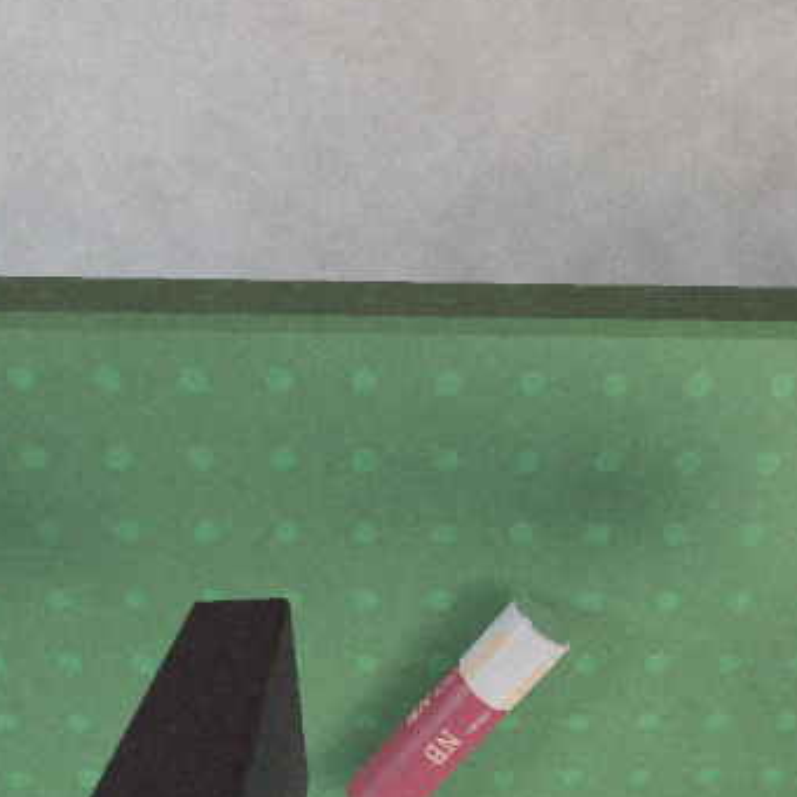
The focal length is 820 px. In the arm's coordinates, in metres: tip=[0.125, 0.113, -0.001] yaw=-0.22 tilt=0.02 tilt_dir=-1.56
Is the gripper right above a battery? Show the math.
Battery: pixel (455, 716)
Spot straight below the gripper: (595, 519)
Offset right in the picture ≈ -0.022 m
Offset up in the picture ≈ -0.026 m
Picture right, in the arm's axes = (cos(yaw), sin(yaw)) = (cos(-0.22), sin(-0.22)) = (0.976, -0.218)
Picture up, in the arm's axes = (-sin(yaw), cos(yaw)) = (0.218, 0.976)
Move = offset right × picture right + offset up × picture up = -0.022 × (0.976, -0.218) + (-0.026) × (0.218, 0.976) = (-0.027, -0.021) m
New position = tip + move = (0.125, 0.113) + (-0.027, -0.021) = (0.098, 0.092) m
Distance to move = √((-0.027)² + (-0.021)²) = 0.034 m
Lined up (within 0.02 m)? 0.034 ≥ 0.02, so no
